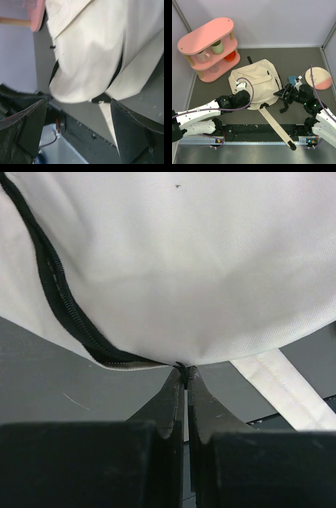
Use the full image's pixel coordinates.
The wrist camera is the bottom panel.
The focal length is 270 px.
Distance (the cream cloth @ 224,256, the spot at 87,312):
9.2 cm
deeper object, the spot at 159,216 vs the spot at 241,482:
the spot at 159,216
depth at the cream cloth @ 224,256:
17.3 cm
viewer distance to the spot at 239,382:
28.2 cm
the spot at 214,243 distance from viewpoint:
17.2 cm
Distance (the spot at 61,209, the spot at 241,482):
18.5 cm
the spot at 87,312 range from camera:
16.9 cm
